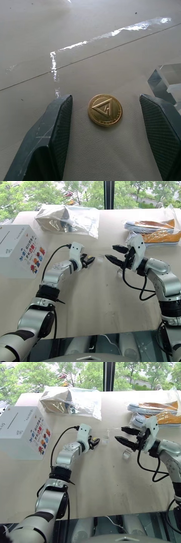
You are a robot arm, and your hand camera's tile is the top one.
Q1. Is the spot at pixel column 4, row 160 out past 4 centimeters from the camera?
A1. yes

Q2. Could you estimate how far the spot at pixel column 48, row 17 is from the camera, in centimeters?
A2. The depth is 16.3 centimeters.

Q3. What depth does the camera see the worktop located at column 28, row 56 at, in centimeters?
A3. Estimated at 13.1 centimeters.

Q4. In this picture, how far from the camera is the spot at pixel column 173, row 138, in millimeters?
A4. That's 61 millimeters.

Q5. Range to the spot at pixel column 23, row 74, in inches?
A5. It's about 4.7 inches away.

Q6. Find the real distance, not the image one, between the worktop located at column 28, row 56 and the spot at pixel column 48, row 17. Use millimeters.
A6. ~61 millimeters

